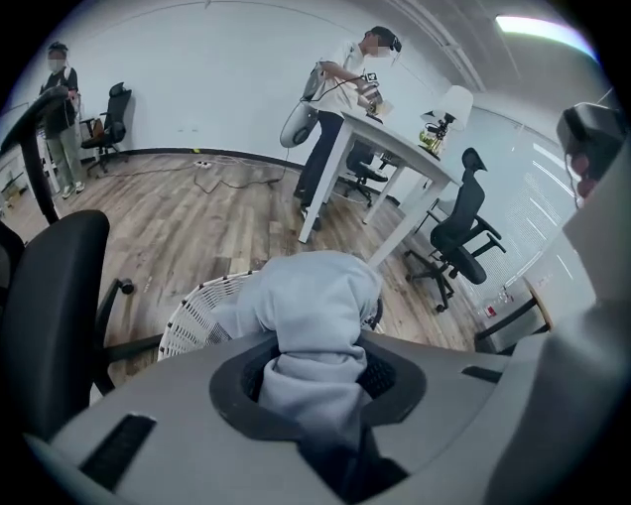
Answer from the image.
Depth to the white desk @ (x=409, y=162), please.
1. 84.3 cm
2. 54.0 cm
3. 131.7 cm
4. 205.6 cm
2. 54.0 cm
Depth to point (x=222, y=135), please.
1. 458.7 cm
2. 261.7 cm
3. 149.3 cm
3. 149.3 cm
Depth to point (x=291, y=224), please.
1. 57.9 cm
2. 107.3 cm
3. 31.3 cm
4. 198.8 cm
2. 107.3 cm
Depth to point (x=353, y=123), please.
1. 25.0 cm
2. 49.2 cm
2. 49.2 cm
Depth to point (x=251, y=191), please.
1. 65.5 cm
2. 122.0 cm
2. 122.0 cm
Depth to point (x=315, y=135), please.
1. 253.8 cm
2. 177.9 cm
2. 177.9 cm
